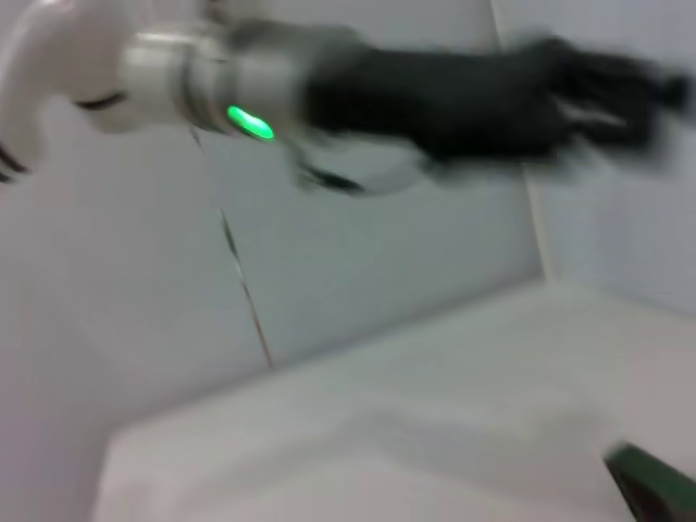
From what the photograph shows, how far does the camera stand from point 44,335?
82.4cm

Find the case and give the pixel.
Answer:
(658,483)

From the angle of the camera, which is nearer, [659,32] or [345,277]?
[659,32]

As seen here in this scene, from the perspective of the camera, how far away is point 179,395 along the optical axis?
876 mm

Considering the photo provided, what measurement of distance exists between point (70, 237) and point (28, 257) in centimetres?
5.3

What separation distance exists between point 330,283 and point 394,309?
101 millimetres

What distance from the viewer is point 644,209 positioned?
745 millimetres

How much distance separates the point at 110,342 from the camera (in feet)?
2.77

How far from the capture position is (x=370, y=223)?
2.991 ft

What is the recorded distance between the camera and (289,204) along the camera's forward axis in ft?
2.89

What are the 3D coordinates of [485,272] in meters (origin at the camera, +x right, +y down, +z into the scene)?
(0.191, 0.014, 0.965)

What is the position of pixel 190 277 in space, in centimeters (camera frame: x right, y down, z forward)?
(-21.5, 2.0, 86.1)

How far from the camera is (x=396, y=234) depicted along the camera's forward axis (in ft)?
3.03

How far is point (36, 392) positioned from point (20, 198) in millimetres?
242

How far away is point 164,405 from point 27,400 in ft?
0.54

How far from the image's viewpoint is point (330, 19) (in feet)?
2.77
